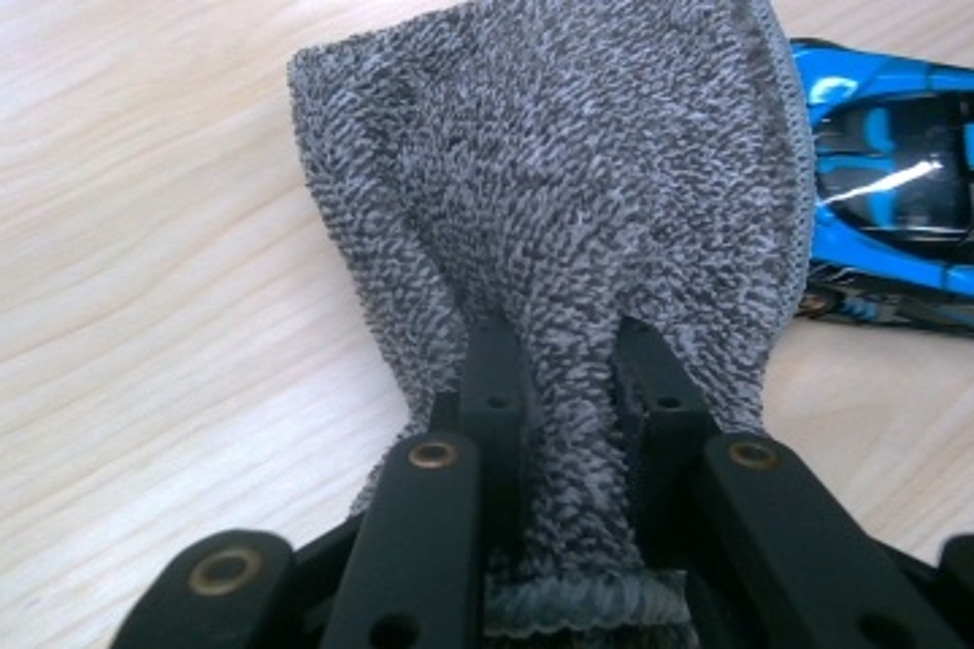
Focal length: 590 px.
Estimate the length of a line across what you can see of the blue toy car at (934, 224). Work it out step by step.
Physical span ≈ 6.4 cm
Opposite edges: (934, 66), (934, 328)
Span in the image = 328 − 66 = 262 px
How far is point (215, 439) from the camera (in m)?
0.14
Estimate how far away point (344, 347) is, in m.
0.15
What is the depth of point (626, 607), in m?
0.08
